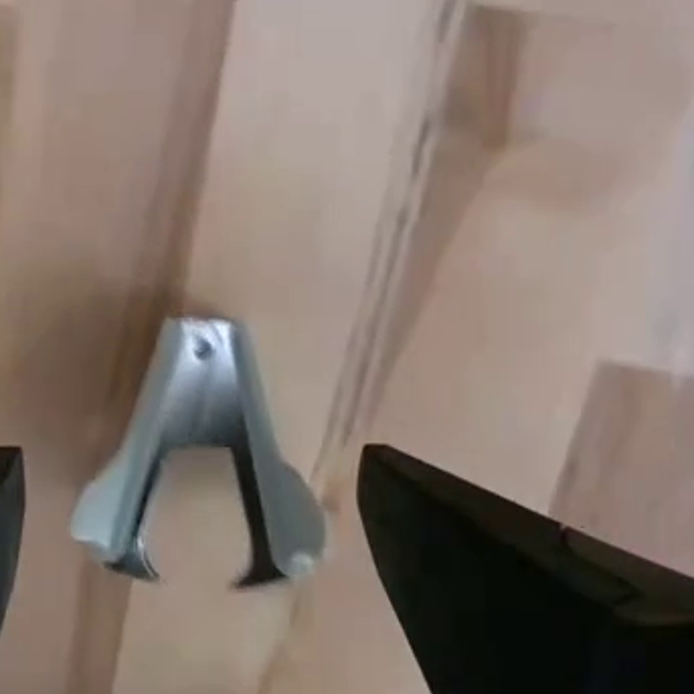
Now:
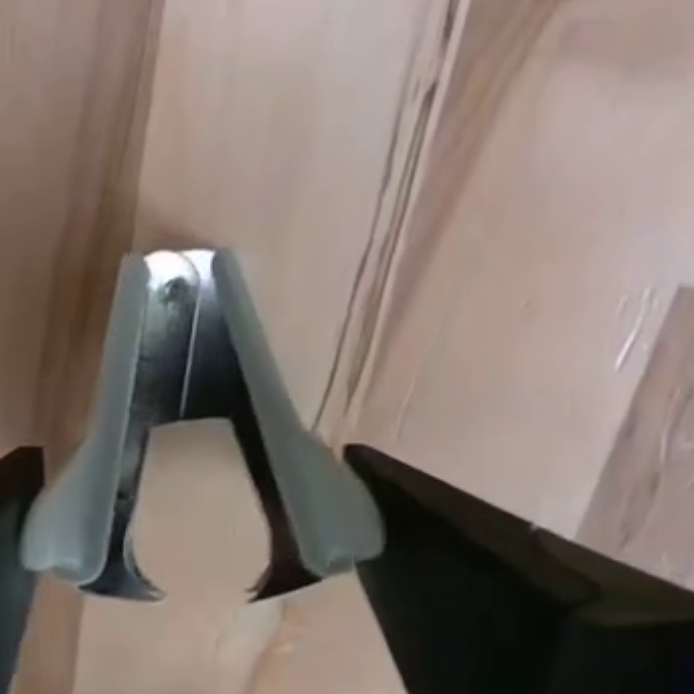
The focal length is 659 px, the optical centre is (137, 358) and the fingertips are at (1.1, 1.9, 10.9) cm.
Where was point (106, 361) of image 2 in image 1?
[143, 395]
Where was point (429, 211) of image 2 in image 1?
[404, 302]
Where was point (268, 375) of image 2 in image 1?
[262, 419]
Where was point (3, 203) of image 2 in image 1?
[84, 282]
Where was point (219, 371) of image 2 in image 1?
[227, 412]
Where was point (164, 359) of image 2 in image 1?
[188, 399]
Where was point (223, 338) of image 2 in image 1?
[232, 389]
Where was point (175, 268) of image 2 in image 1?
[202, 332]
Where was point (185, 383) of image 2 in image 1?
[201, 418]
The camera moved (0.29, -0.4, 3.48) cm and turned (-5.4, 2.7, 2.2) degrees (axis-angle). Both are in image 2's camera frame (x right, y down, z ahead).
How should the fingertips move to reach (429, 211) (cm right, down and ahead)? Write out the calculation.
Same point in image 1: (404, 302)
Lens distortion: small
Without the rotation = (404, 302) rotated by (5.4, -2.7, -2.2) degrees = (368, 231)
Parallax in x = 368 - 429 = -61 px
Pixels from centre = 368 - 137 = 231 px
Depth = (focal length * move right - pixels from centre * move ahead) / parallax = (659 * 0.29 - 231 * 3.48) / (-61) = (191.11 - 803.88) / (-61) = -612.77 / (-61) = 10.0 cm
Right of the camera = (x - centre x) * depth / focal length = (429 - 137) * 10.0 / 659 = 4.4 cm
Down from the camera = (y - centre y) * depth / focal length = (211 - 358) * 10.0 / 659 = -2.2 cm
Offset = (right, down, depth) - fingertips = (4.4, -2.2, 10.0) - (1.1, 1.9, 10.9) = (3.3, -4.1, -0.9) cm
Between the fingers? no
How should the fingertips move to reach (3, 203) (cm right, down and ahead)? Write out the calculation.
Same point in image 1: (84, 282)
Lens distortion: small
Without the rotation = (84, 282) rotated by (5.4, -2.7, -2.2) degrees = (47, 220)
Parallax in x = 47 - 3 = 44 px
Pixels from centre = 47 - 137 = -90 px
Depth = (focal length * move right - pixels from centre * move ahead) / parallax = (659 * 0.29 - (-90) * 3.48) / 44 = (191.11 - (-313.2)) / 44 = 504.31 / 44 = 11.5 cm
Right of the camera = (x - centre x) * depth / focal length = (3 - 137) * 11.5 / 659 = -2.3 cm
Down from the camera = (y - centre y) * depth / focal length = (203 - 358) * 11.5 / 659 = -2.7 cm
Offset = (right, down, depth) - fingertips = (-2.3, -2.7, 11.5) - (1.1, 1.9, 10.9) = (-3.4, -4.6, 0.6) cm
Between the fingers? no
